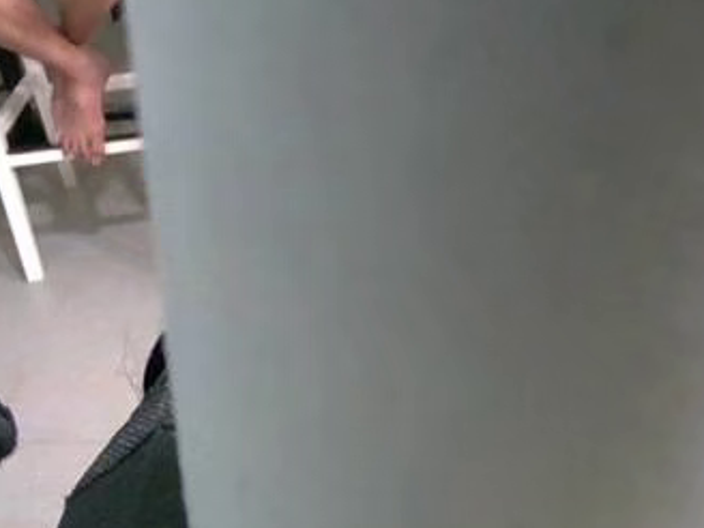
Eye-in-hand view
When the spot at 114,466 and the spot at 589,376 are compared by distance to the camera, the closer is the spot at 589,376.
